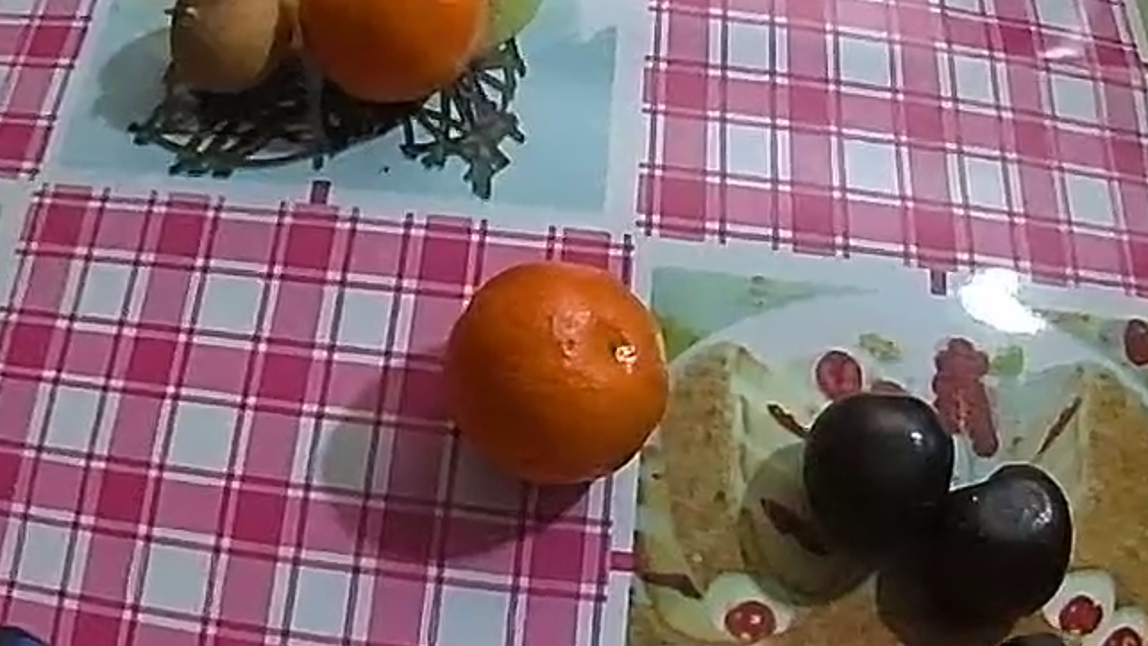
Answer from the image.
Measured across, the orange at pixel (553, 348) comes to 4 cm.
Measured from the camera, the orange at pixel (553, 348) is 17 cm away.
